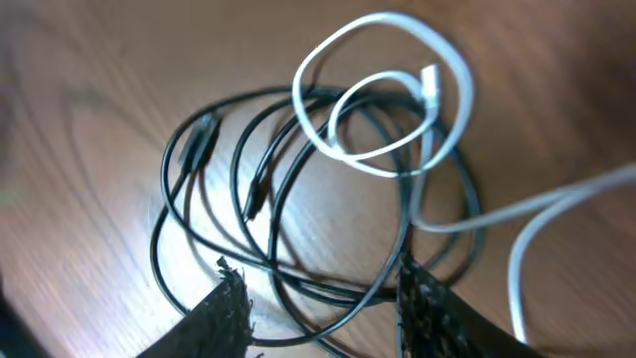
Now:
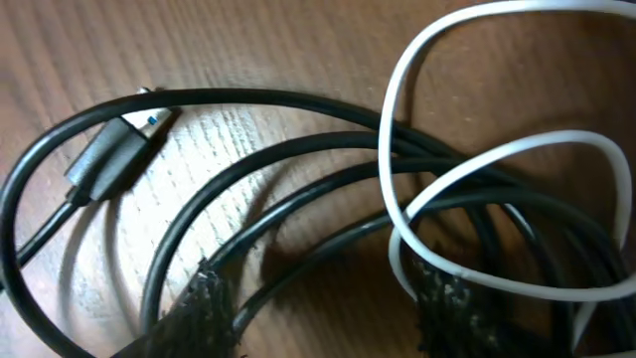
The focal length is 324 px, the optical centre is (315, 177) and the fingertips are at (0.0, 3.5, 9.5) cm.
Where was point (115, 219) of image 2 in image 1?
[203, 180]
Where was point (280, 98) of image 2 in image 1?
[264, 92]
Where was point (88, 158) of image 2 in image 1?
[187, 148]
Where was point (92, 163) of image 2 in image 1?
[189, 149]
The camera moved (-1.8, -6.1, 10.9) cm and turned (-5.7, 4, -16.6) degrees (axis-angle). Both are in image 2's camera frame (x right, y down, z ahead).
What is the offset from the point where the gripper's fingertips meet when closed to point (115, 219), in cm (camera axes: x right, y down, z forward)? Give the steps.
Match in image 1: (203, 180)
Lens distortion: small
Corrected for the turn = (203, 180) rotated by (5.7, -4, 16.6) degrees = (185, 111)
Shift in y = 111 - 219 = -108 px
Pixels from centre = 111 - 177 = -66 px
Depth = (focal length × move down - pixels from centre × move ahead) / shift = (324 × (-6.1) - (-66) × 10.9) / (-108) = (-1976.4 - (-719.4)) / (-108) = -1257 / (-108) = 11.6 cm
Right of the camera = (x - centre x) × depth / focal length = (115 - 315) × 11.6 / 324 = -7.2 cm
Down from the camera = (y - centre y) × depth / focal length = (219 - 177) × 11.6 / 324 = 1.5 cm
From the fingertips = (right, down, depth) - fingertips = (-7.2, 1.5, 11.6) - (0.0, 3.5, 9.5) = (-7.2, -2.0, 2.1) cm
Between the fingers? no
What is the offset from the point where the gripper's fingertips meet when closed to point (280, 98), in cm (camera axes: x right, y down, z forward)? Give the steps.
Match in image 1: (264, 92)
Lens distortion: small
Corrected for the turn = (264, 92) rotated by (5.7, -4, 16.6) degrees = (271, 41)
Shift in y = 41 - 98 = -57 px
Pixels from centre = 41 - 177 = -136 px
Depth = (focal length × move down - pixels from centre × move ahead) / shift = (324 × (-6.1) - (-136) × 10.9) / (-57) = (-1976.4 - (-1482.4)) / (-57) = -494 / (-57) = 8.7 cm
Right of the camera = (x - centre x) × depth / focal length = (280 - 315) × 8.7 / 324 = -0.9 cm
Down from the camera = (y - centre y) × depth / focal length = (98 - 177) × 8.7 / 324 = -2.1 cm
From the fingertips = (right, down, depth) - fingertips = (-0.9, -2.1, 8.7) - (0.0, 3.5, 9.5) = (-0.9, -5.6, -0.8) cm
Between the fingers? no
